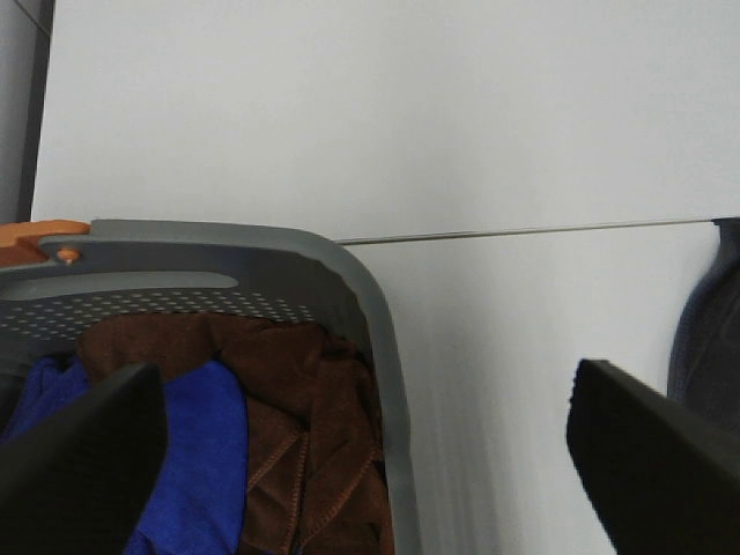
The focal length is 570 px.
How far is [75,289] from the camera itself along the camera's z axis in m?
0.287

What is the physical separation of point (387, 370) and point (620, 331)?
0.787 feet

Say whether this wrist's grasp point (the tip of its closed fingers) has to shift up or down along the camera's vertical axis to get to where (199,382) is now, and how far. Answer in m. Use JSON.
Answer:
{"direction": "down", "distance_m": 0.043}

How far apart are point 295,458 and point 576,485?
0.184m

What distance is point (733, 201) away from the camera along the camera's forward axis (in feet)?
1.398

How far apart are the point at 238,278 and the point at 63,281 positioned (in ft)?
0.277

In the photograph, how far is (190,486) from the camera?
0.317 meters

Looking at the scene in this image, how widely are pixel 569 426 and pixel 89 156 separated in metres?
0.434

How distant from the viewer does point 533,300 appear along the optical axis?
0.410 m

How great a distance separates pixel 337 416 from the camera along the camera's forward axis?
0.335 meters

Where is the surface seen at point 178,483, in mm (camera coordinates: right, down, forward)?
(-104, 127, 315)

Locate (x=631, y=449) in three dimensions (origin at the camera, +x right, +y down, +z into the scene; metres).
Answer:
(0.045, 0.034, 0.098)

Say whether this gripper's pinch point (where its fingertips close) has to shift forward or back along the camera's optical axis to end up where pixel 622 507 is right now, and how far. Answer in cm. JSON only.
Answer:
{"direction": "back", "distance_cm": 1.9}

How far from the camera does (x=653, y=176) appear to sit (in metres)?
0.434

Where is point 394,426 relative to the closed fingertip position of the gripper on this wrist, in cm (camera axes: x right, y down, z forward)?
(1.1, 3.8, 10.8)

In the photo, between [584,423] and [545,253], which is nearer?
[584,423]

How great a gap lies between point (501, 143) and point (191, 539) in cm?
34.1

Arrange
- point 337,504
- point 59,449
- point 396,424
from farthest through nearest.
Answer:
point 337,504
point 396,424
point 59,449

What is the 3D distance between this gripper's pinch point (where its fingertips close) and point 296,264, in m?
0.133

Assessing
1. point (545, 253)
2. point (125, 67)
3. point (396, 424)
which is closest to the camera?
point (396, 424)

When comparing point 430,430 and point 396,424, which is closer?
point 396,424

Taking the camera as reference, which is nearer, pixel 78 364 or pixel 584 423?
pixel 584 423

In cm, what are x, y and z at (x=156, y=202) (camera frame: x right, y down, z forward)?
(-16.1, -3.8, 43.8)

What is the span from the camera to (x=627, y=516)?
0.100 metres

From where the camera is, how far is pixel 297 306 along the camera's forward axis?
322mm

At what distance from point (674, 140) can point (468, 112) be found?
6.21 inches

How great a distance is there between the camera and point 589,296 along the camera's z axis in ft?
1.344
